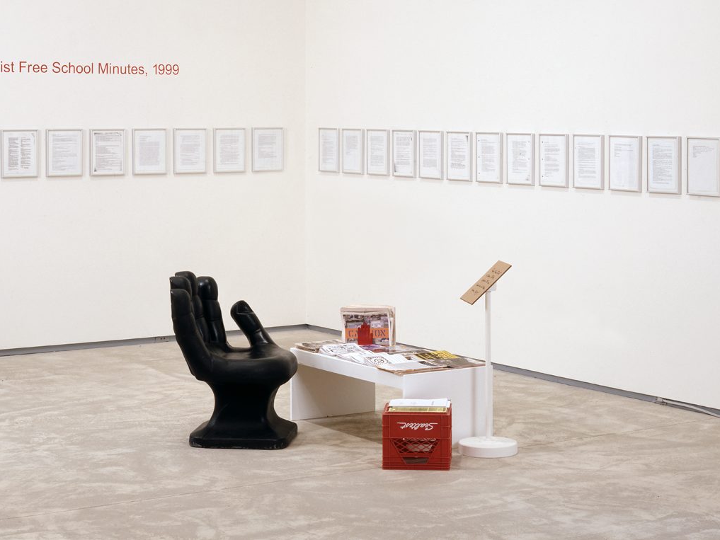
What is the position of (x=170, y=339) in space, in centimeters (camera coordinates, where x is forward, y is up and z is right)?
(1100, -63, -173)

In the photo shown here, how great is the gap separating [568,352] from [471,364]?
206 centimetres

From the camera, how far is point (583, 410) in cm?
810

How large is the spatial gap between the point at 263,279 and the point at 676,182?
4607mm

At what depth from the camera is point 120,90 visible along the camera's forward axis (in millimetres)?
10621

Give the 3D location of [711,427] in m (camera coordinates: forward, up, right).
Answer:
(7.63, -0.99, 2.22)

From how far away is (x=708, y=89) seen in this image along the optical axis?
7.86 m

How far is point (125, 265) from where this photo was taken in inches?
423

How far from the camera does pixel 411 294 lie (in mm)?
10376

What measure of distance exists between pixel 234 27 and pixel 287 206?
1.75 metres

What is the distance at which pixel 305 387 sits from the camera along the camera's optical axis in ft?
25.6

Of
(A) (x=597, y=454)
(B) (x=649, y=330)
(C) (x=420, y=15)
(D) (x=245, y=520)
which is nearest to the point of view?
(D) (x=245, y=520)

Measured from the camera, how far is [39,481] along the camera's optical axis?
20.6 feet

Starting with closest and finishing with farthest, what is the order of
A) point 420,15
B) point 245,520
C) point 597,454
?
point 245,520 → point 597,454 → point 420,15

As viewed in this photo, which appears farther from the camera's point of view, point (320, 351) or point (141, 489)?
point (320, 351)

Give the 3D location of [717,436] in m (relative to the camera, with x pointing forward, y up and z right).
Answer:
(7.37, -1.02, 2.18)

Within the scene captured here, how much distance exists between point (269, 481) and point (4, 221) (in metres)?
4.89

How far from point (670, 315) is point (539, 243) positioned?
1310mm

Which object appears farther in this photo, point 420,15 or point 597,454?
point 420,15

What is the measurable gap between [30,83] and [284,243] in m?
2.82

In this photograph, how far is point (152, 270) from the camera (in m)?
10.9

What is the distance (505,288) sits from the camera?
30.9ft

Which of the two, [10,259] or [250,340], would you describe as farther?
[10,259]
